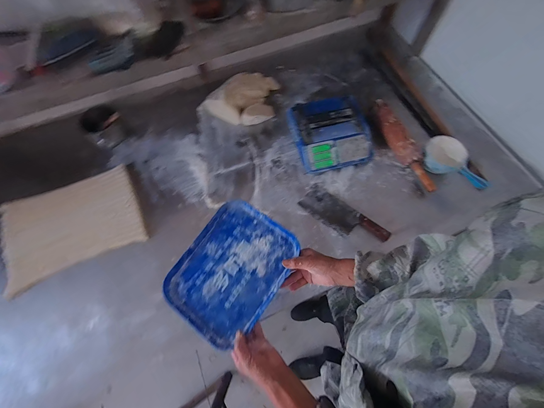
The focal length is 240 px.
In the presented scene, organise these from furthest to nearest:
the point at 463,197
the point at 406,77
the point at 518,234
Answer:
the point at 406,77 > the point at 463,197 > the point at 518,234

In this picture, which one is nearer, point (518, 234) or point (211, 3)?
point (518, 234)

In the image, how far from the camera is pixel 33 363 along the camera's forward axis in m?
0.693

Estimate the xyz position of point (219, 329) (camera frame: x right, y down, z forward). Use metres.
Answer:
(-0.114, 0.276, 0.519)

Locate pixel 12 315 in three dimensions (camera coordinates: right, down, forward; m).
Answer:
(-0.809, 0.347, 0.736)

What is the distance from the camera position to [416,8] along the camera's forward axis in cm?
85.7

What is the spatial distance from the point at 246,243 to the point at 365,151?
0.565m

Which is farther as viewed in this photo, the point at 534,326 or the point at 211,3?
the point at 211,3

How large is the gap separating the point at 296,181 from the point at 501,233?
66.3cm

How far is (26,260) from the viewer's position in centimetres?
76.2

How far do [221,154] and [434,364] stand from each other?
861 mm

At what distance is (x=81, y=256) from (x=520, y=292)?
1.021m

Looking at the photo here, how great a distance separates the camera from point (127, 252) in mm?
795

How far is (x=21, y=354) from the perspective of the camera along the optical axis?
2.308ft

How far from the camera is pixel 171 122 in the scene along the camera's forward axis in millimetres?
1001

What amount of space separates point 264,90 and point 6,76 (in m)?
0.781

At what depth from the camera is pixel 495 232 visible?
238 mm

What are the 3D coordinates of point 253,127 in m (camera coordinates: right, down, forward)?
(-0.077, -0.313, 0.961)

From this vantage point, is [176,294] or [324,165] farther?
[324,165]

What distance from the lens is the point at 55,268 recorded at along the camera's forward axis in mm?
763

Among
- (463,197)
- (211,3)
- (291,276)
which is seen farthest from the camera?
(463,197)

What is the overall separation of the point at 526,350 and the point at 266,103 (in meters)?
0.998

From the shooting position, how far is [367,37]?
0.976 m
